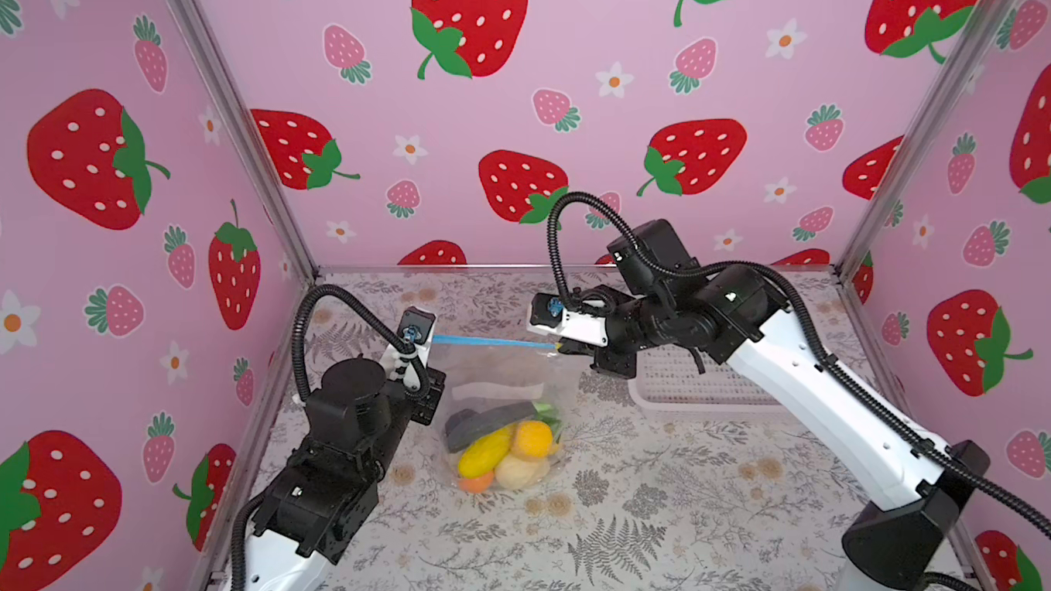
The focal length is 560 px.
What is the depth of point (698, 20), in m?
0.881
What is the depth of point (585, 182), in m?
1.115
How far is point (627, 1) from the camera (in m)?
0.863
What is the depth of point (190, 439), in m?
0.842
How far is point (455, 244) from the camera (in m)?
1.229
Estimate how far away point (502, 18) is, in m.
0.882
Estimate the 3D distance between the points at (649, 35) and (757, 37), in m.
0.173
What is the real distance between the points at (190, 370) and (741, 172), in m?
1.018
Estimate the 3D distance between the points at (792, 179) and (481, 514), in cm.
85.8
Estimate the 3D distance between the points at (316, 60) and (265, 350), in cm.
57.3
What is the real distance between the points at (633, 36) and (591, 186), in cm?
29.1
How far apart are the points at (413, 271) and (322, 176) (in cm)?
27.0
